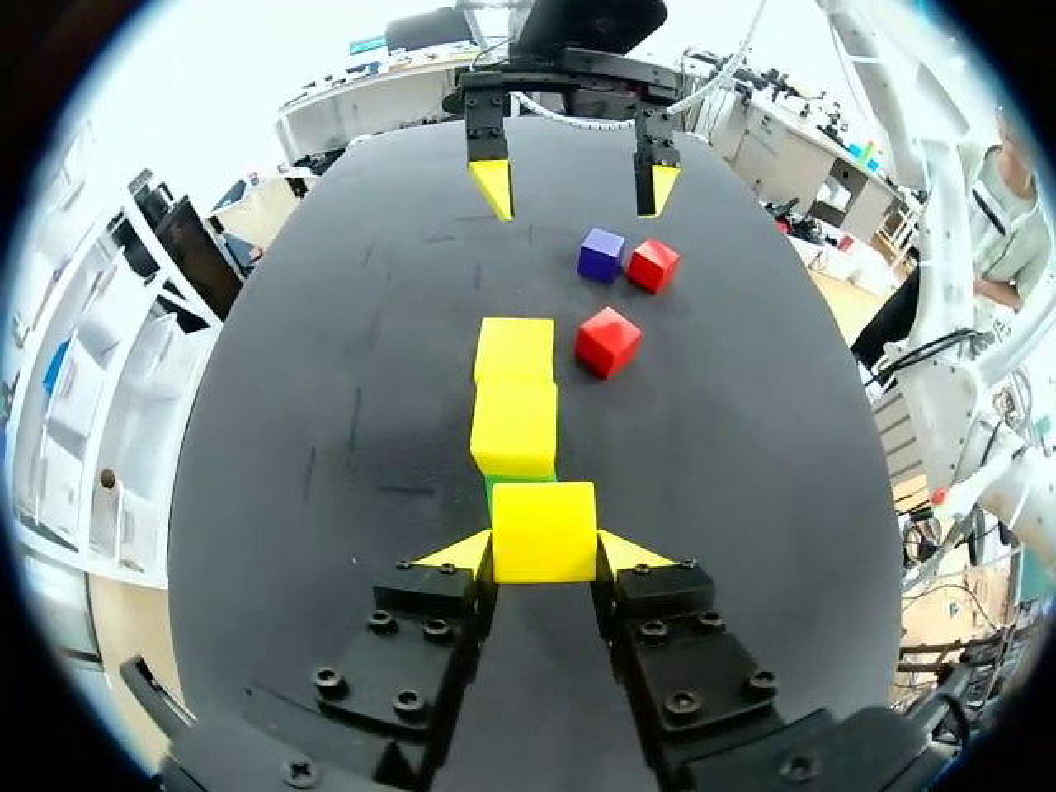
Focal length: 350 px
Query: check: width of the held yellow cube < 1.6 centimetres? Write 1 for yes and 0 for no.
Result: 0
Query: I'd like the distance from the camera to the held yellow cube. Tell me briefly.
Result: Approximately 9.9 centimetres.
